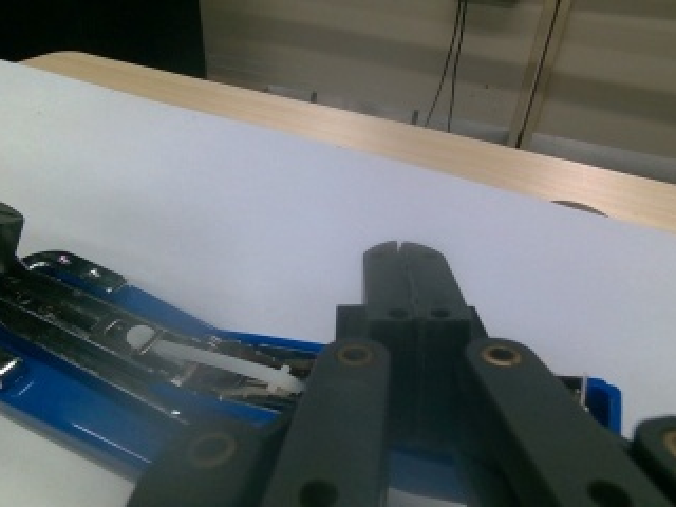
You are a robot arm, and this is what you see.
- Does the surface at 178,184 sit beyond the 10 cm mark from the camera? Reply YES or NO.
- YES.
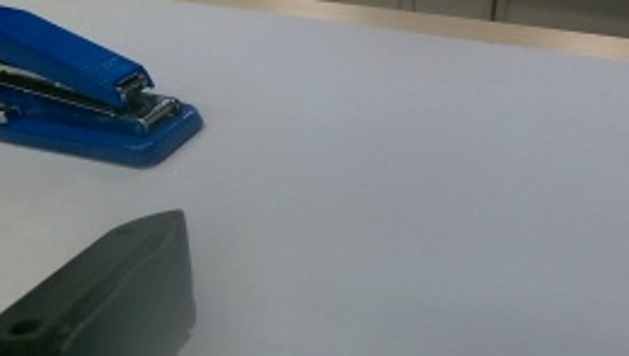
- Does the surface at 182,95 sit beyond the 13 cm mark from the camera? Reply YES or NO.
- YES.
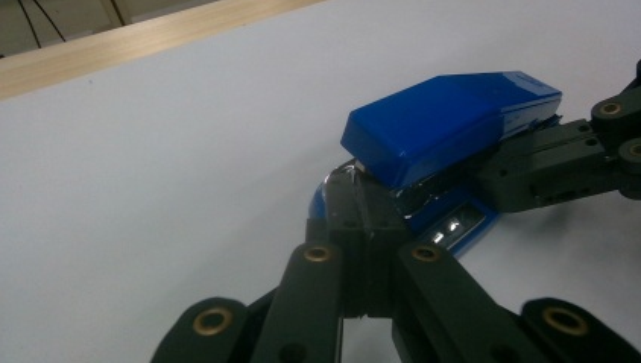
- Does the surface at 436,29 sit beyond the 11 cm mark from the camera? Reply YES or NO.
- YES.
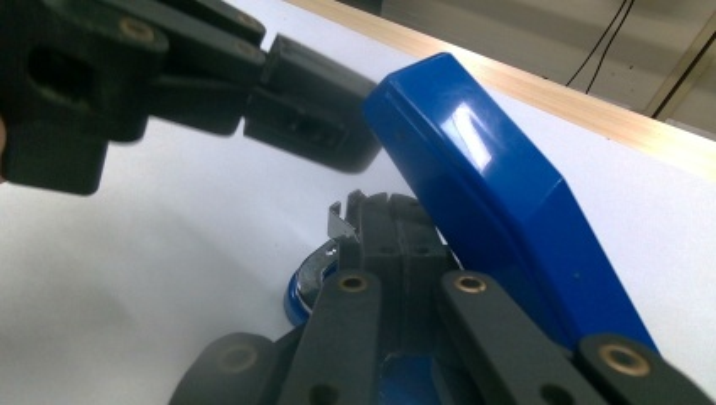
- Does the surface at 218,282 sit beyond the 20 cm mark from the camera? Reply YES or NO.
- NO.
